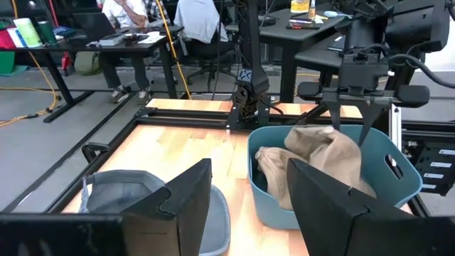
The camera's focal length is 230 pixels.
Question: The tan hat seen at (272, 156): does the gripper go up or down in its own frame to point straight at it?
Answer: down

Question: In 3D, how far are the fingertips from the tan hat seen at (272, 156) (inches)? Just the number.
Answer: 13.7

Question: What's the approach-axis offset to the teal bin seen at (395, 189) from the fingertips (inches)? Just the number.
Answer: 10.0

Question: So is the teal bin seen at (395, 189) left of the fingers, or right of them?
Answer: right

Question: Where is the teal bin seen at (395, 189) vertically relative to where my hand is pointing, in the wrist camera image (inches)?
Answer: down: 7.3

